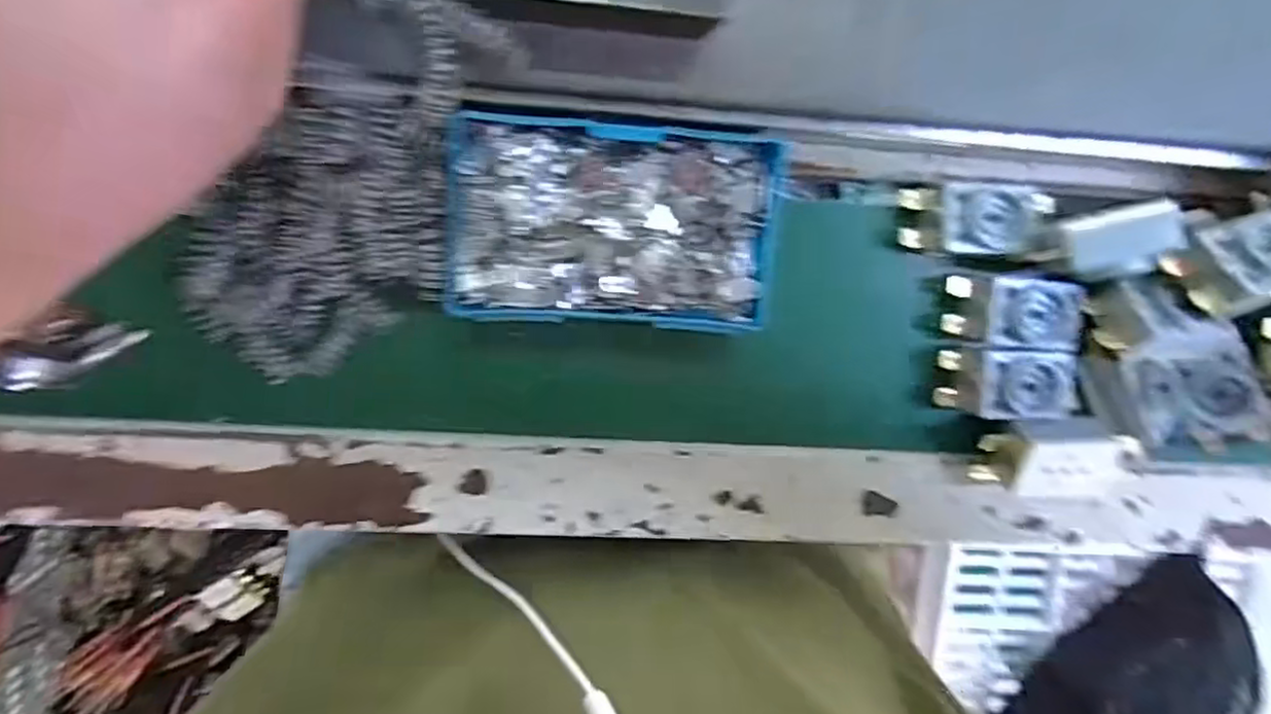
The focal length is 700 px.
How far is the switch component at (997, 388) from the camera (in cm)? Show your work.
Edge pixels: (933, 388), (1081, 398)
Actual span ≈ 5.8 cm
Span in pixels = √((1081 - 933)² + (398 - 388)²) = 148 px
Distance = focal length · actual span / span in pixels = 700 · 5.8 / 148 = 27.4 cm
